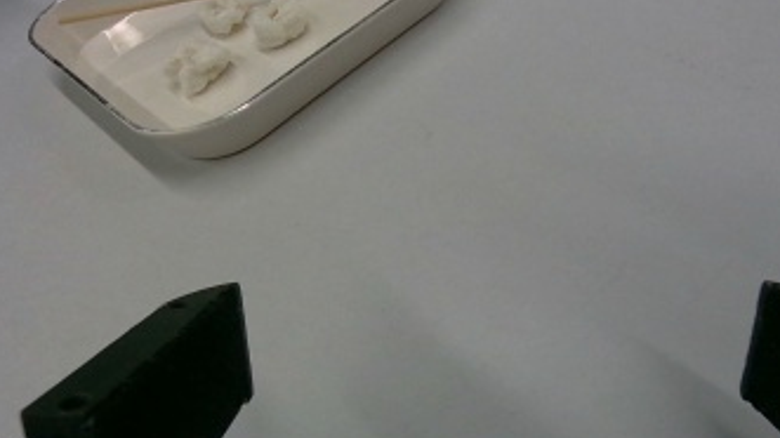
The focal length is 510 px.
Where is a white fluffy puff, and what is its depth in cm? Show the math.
Pixel: (279, 22)
Edges: (255, 34), (303, 8)
Apparent size = √((303 - 255)² + (34 - 8)²) = 55 px
True size ≈ 2.2 cm
Depth = focal length × true size / apparent size = 510 × 2.2 / 55 = 20.4 cm
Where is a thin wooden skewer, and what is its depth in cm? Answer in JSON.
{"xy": [78, 17], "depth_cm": 23.5}
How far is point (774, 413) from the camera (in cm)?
8.2
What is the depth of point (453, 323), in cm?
12.7
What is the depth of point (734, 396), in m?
0.107
